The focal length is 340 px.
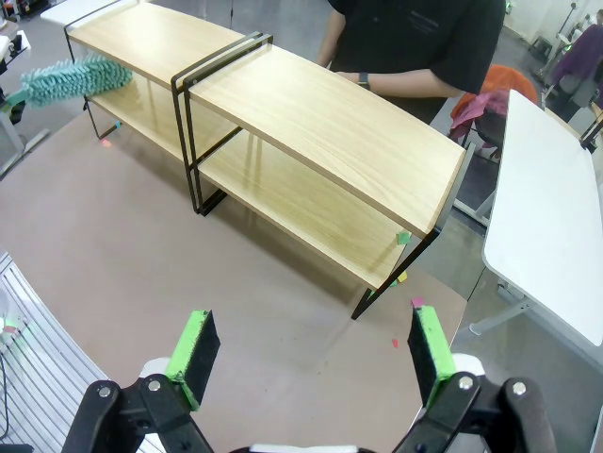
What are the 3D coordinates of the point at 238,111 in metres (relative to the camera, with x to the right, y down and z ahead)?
(-0.087, -0.168, 0.445)

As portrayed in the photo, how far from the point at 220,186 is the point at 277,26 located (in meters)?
2.981

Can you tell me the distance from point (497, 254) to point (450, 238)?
105.3 cm

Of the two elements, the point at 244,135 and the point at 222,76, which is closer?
the point at 222,76

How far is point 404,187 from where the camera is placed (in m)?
0.423

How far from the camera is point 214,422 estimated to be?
1.757 feet

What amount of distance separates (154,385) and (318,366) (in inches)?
22.67

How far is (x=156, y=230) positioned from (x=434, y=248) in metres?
1.498

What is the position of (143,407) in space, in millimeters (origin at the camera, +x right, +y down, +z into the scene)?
(-47, 51, 84)

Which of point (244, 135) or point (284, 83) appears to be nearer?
point (284, 83)

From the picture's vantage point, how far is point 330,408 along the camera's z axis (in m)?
0.581

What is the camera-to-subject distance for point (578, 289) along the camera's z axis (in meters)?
0.815

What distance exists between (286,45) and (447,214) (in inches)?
111.86

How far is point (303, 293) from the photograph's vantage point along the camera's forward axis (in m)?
0.690

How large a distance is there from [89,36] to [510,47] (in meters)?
5.119

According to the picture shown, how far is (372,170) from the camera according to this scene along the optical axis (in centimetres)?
42.8

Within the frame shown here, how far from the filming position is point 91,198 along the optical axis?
71.6 cm

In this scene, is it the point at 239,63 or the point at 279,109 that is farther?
the point at 239,63

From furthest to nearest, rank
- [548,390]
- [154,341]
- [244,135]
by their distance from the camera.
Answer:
1. [548,390]
2. [244,135]
3. [154,341]

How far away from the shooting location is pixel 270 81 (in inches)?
19.26

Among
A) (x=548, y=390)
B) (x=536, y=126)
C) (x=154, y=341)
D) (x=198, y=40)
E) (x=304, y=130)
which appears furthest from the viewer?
(x=548, y=390)

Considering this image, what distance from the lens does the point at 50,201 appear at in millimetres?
692

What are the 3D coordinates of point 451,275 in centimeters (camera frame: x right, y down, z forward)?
(81.2, 22.5, 170.6)
